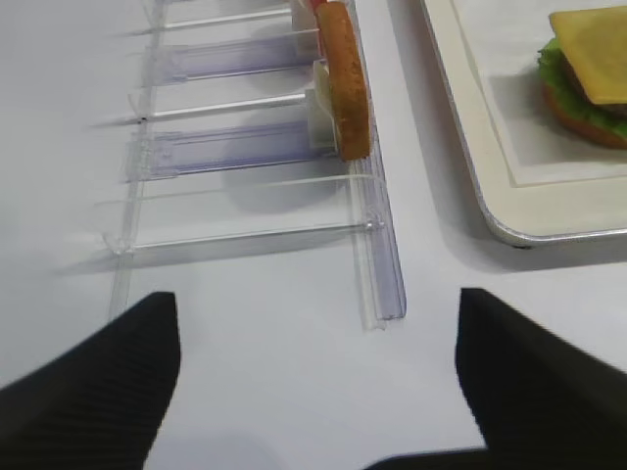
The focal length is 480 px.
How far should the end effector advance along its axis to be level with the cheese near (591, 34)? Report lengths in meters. 0.234 m
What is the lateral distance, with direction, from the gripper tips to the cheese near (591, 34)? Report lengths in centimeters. 18.3 cm to the right
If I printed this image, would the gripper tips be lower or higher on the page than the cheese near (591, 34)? lower
